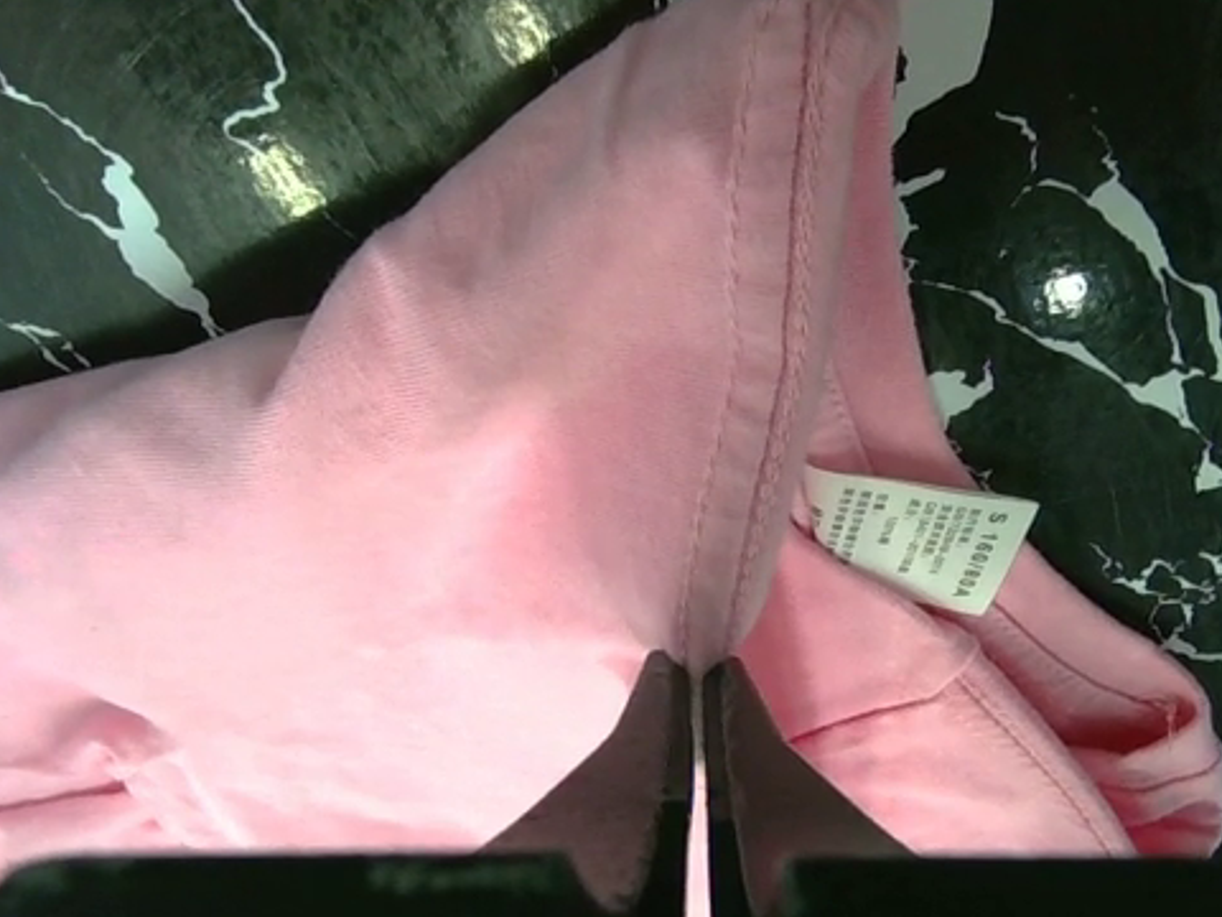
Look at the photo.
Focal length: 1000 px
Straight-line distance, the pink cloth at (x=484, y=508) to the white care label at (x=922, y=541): 7.7 centimeters.
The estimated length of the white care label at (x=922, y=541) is 3.7 centimeters.
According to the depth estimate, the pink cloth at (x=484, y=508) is 16.8 centimeters from the camera.
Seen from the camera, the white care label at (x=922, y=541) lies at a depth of 17.9 centimeters.
